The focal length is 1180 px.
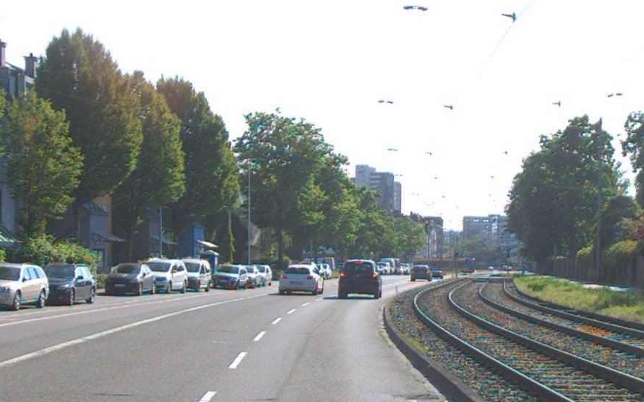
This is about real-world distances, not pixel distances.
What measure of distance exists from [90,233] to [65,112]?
472 inches

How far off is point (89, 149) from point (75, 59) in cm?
470

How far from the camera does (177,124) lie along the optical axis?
73.8 m

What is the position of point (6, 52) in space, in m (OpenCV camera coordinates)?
(-19.22, -8.60, 72.61)

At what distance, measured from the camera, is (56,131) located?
55.2 metres

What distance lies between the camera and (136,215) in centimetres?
7299

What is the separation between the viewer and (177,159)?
72743 mm

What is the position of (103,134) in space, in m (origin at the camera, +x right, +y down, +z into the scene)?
(-11.18, -3.25, 60.77)

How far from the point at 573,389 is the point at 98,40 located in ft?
171

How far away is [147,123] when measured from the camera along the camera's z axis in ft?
235

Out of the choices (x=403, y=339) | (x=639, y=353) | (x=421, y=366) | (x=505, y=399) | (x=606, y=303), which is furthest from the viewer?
(x=606, y=303)

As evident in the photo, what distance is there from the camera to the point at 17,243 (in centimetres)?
6040

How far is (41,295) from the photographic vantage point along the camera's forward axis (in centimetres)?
4146

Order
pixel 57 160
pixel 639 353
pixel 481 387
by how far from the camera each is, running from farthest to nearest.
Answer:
pixel 57 160 > pixel 639 353 > pixel 481 387

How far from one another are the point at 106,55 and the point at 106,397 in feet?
169

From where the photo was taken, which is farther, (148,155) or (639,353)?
(148,155)

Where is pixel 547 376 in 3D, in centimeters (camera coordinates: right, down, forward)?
(321, 237, 1664)

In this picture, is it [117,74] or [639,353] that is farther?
[117,74]

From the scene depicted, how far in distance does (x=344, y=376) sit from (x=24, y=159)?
134 feet

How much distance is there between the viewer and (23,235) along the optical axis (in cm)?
5519

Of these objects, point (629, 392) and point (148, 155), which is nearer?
point (629, 392)

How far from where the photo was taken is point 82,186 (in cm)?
6190

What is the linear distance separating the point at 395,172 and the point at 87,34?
58.6 feet
